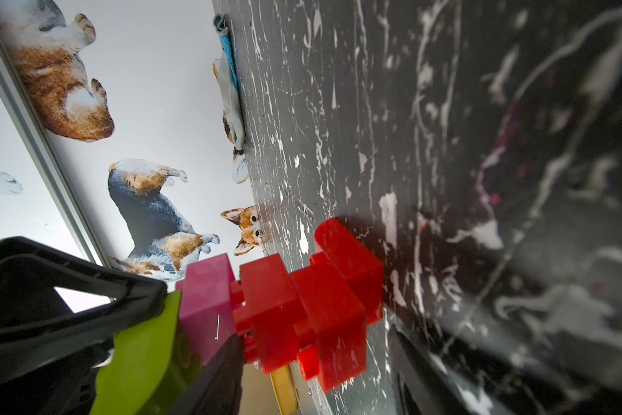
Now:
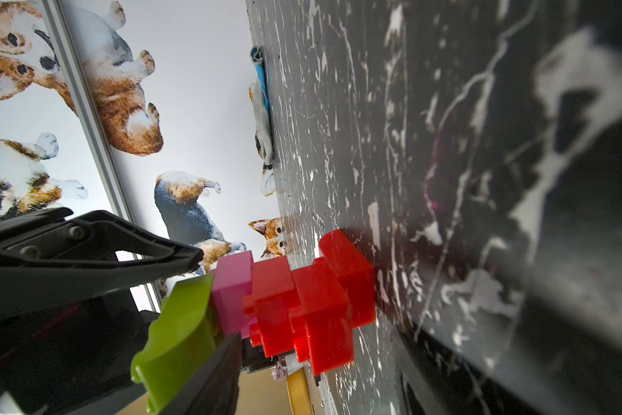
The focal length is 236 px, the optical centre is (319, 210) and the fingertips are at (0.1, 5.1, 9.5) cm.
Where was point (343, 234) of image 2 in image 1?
[344, 228]
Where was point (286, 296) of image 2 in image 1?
[288, 308]
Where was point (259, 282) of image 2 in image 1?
[251, 292]
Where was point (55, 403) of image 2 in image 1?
out of view
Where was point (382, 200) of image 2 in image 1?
[403, 191]
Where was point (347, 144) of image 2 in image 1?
[350, 123]
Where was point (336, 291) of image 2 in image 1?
[351, 299]
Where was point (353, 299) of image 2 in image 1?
[364, 304]
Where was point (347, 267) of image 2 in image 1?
[353, 266]
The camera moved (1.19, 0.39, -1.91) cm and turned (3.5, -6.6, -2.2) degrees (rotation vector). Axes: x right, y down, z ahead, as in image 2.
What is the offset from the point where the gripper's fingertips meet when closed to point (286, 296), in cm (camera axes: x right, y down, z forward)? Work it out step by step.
Same point in image 1: (288, 308)
Lens distortion: small
With the camera's turn undone = (288, 308) rotated by (-3.5, 6.6, 2.2) degrees = (311, 324)
Disparity in y = 324 - 296 = 28 px
Pixels from centre = 324 - 210 = 114 px
Depth = (focal length × move down - pixels from centre × move ahead) / disparity = (236 × 0.39 - 114 × (-1.91)) / 28 = (92.04 - (-217.74)) / 28 = 309.78 / 28 = 11.1 cm
Right of the camera ≈ -1.5 cm
Down from the camera ≈ 3.7 cm
Offset = (right, down, depth) - fingertips = (-1.5, 3.7, 11.1) - (0.1, 5.1, 9.5) = (-1.6, -1.4, 1.6) cm
Between the fingers? no
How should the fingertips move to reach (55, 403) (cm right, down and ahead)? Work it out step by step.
Same point in image 1: out of view, so can't triangulate
Depth by eye ≈ 11.2 cm
Right of the camera ≈ -12.6 cm
Down from the camera ≈ 8.6 cm
Offset = (right, down, depth) - fingertips = (-12.6, 8.6, 11.2) - (0.1, 5.1, 9.5) = (-12.7, 3.5, 1.7) cm
Between the fingers? no
